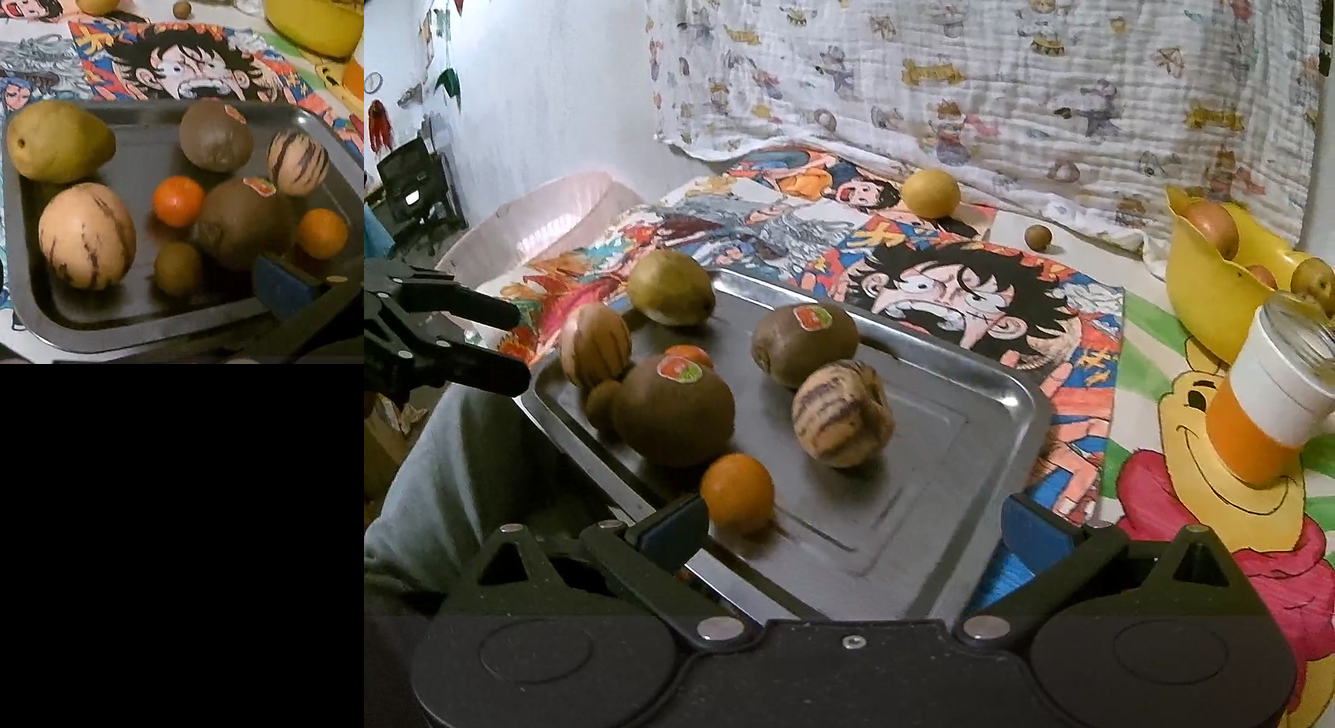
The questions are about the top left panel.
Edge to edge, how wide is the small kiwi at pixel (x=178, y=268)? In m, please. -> 0.026 m
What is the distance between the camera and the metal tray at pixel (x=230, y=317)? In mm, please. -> 189 mm
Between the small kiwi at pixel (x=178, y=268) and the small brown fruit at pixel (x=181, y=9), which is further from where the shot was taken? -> the small brown fruit
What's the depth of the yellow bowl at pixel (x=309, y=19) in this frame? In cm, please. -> 47.5 cm
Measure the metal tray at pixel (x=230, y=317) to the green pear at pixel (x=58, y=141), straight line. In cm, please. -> 14.2 cm
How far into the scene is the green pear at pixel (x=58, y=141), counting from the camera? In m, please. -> 0.235 m
